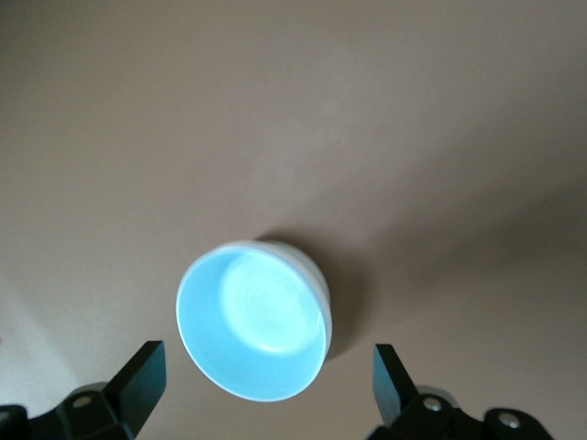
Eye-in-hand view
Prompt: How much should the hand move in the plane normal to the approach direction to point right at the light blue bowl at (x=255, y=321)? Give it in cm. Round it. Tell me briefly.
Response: You'd move 2 centimetres left and 4 centimetres down.

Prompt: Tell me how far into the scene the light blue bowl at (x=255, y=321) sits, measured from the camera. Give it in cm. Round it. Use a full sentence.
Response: The light blue bowl at (x=255, y=321) is at a depth of 31 centimetres.

